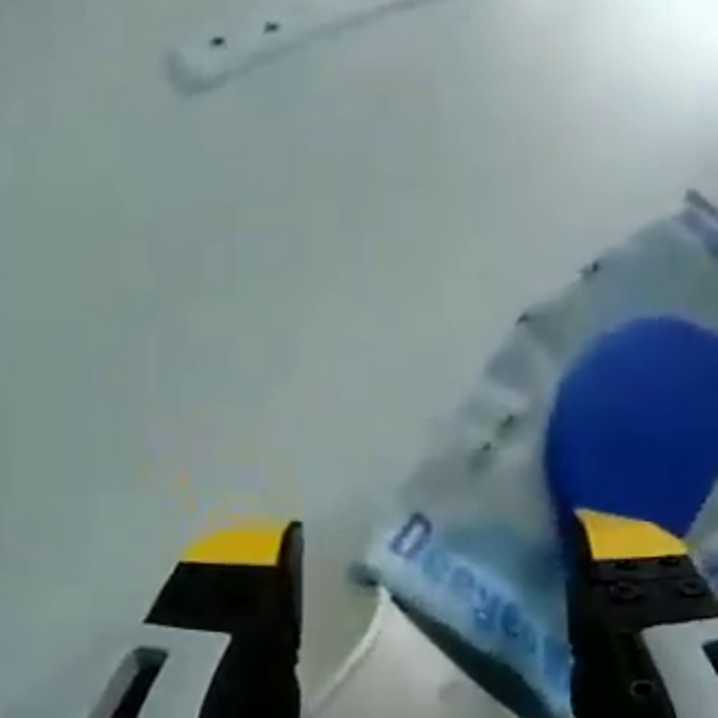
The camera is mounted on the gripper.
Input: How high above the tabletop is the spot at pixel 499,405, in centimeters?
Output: About 1.6cm
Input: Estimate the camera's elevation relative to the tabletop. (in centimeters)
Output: About 15.8cm
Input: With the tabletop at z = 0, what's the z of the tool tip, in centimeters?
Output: About 2.4cm
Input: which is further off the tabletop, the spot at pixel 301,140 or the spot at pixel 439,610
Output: The spot at pixel 439,610
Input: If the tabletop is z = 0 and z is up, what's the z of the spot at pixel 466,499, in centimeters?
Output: About 1.6cm
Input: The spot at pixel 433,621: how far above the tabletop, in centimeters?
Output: About 3.1cm
